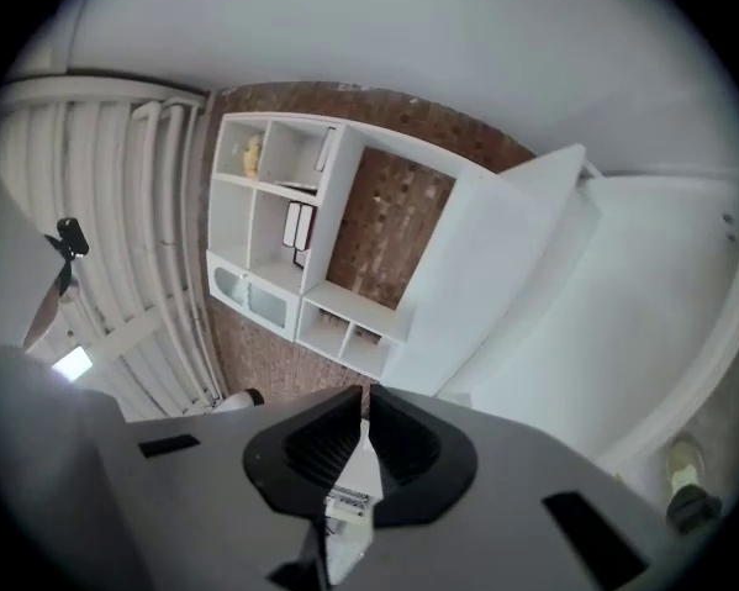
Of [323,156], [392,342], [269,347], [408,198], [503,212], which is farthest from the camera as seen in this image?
[269,347]

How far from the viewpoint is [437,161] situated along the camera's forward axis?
56.4 cm

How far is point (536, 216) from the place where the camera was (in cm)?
24.0

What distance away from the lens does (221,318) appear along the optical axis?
1573mm

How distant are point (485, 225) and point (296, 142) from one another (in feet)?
2.873

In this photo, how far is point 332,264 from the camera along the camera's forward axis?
1041 millimetres

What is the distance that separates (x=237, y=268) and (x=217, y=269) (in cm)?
19.5

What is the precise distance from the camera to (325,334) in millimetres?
1023

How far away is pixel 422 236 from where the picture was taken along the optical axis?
0.866 meters

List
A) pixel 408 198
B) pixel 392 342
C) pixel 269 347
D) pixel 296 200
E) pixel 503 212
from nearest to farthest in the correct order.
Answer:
pixel 503 212
pixel 296 200
pixel 408 198
pixel 392 342
pixel 269 347

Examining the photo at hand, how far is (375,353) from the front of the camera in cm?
103.2

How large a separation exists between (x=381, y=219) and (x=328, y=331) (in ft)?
2.229

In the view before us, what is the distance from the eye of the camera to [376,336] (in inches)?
44.02

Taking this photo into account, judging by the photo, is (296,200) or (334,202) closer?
(296,200)

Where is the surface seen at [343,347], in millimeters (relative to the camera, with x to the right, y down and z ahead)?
(-125, 249, 873)

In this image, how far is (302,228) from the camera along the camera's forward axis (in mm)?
645

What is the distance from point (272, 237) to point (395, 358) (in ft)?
2.827

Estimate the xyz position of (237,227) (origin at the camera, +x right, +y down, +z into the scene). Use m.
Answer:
(-0.789, -0.407, 0.950)

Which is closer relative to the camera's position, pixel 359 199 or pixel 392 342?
pixel 359 199

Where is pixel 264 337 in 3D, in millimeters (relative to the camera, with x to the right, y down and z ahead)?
(-914, 365, 1486)

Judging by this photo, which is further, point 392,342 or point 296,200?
point 392,342

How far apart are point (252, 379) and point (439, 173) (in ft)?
8.471

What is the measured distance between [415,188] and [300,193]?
508 millimetres
